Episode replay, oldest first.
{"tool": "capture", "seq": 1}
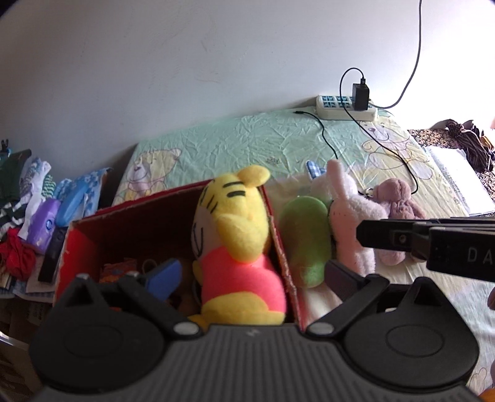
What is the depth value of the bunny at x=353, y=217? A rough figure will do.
Roughly 25 cm from the viewpoint.

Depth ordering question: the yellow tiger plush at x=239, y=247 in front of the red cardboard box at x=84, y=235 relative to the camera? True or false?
True.

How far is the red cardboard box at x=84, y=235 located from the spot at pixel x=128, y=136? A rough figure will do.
Around 43 cm.

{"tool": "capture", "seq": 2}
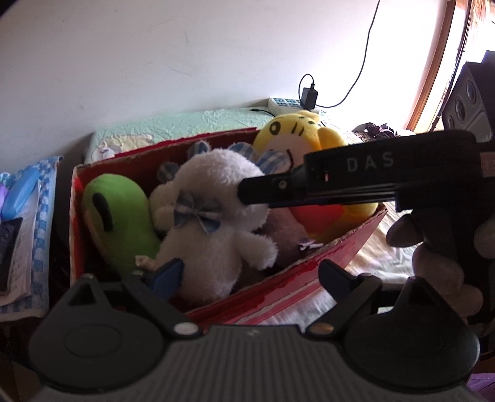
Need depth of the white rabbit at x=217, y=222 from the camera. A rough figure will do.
I'd say 15 cm.

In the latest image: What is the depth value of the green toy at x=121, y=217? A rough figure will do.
Close to 17 cm.

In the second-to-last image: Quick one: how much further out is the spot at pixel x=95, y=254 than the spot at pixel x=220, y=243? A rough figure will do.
Estimated 10 cm.

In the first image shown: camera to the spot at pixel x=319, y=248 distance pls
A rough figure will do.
Close to 28 cm.

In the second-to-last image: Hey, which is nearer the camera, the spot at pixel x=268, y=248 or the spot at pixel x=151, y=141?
Pretty sure it's the spot at pixel x=268, y=248.

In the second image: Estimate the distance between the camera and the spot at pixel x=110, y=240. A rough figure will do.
I'd estimate 16 cm.

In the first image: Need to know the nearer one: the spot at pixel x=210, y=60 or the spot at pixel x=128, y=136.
It's the spot at pixel x=210, y=60.

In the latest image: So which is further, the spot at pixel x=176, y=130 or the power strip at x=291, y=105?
The power strip at x=291, y=105 is farther.

